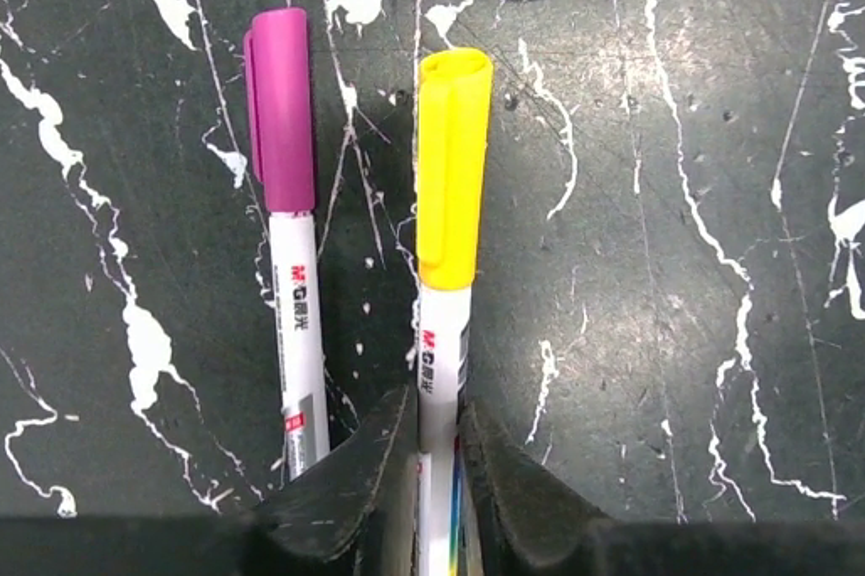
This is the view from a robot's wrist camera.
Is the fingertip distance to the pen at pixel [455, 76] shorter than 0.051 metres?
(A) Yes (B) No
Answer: B
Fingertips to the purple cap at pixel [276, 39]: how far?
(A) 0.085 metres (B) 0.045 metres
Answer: A
